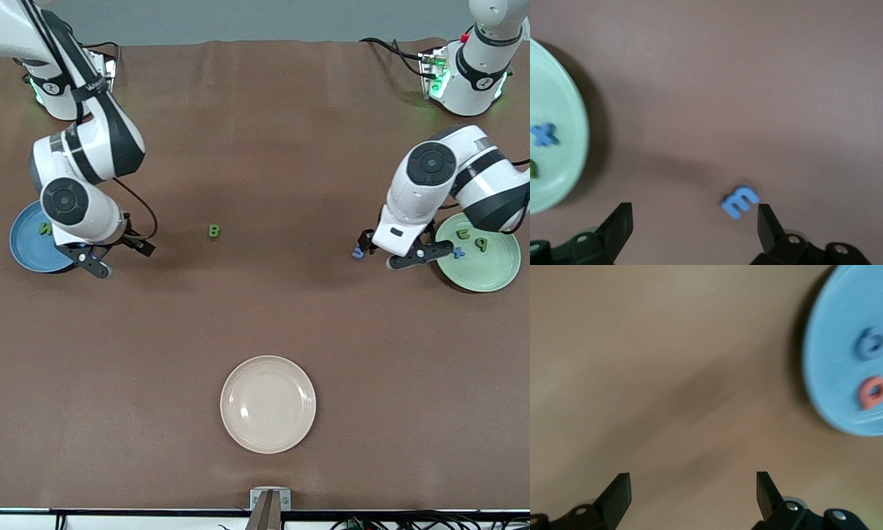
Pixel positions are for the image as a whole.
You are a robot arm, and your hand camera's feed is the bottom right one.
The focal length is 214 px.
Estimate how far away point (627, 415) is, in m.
0.209
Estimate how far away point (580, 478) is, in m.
0.221
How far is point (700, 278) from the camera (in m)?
0.182
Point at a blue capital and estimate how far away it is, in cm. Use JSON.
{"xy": [867, 342], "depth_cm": 21.6}
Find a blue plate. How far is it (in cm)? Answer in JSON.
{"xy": [838, 358], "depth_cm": 21.9}
